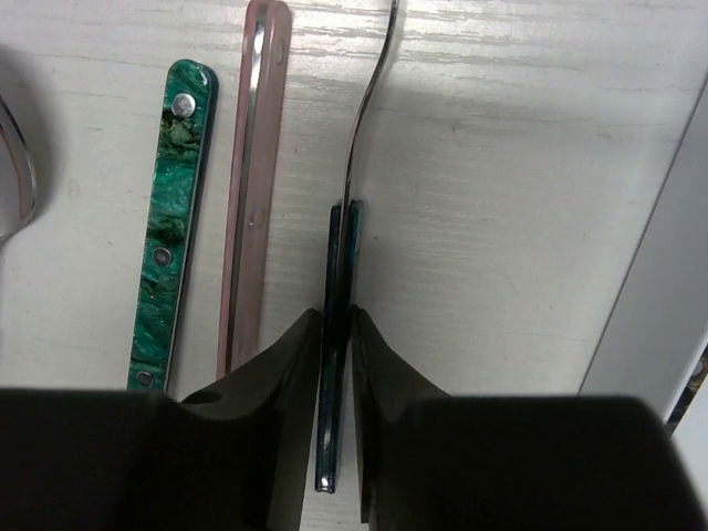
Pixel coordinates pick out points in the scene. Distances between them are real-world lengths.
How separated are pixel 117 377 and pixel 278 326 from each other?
6.7 centimetres

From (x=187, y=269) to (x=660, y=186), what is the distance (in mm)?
151

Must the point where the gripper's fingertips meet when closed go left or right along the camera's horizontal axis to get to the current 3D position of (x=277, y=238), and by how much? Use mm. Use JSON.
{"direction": "left", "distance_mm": 19}

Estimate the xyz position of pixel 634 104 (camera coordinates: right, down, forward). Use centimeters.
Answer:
(7.9, -4.7, 12.1)

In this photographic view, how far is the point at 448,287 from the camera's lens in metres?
0.14

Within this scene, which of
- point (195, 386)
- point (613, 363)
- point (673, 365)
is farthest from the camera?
point (195, 386)

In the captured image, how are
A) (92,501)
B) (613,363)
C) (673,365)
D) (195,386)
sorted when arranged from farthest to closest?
(195,386), (613,363), (673,365), (92,501)

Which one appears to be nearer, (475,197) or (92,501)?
(92,501)

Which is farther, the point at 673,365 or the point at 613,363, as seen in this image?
the point at 613,363

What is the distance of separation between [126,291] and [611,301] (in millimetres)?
165

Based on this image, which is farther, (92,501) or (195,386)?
(195,386)

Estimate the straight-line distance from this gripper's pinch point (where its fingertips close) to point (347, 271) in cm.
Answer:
2.0

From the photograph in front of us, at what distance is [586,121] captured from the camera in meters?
0.12

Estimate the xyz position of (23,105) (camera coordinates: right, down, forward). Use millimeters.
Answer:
(-99, -50, 128)

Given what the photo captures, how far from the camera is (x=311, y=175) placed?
0.13 metres

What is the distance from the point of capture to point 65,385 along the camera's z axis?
16.6 cm

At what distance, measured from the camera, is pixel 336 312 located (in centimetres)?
14.3

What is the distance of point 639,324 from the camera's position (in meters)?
0.13

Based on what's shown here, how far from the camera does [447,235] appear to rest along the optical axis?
13.7 cm

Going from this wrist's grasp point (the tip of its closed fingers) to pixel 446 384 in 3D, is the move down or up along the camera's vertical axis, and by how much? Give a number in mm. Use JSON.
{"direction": "down", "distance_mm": 24}

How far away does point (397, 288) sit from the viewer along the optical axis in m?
0.14

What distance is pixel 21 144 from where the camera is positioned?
0.389ft

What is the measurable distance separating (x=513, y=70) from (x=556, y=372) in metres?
0.10

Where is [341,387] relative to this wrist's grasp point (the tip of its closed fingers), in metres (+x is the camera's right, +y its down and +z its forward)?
(0.002, 0.024, 0.004)

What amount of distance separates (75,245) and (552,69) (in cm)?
15.8

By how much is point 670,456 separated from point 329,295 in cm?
11.5

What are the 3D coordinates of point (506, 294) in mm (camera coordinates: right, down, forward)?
(50, 8, 144)
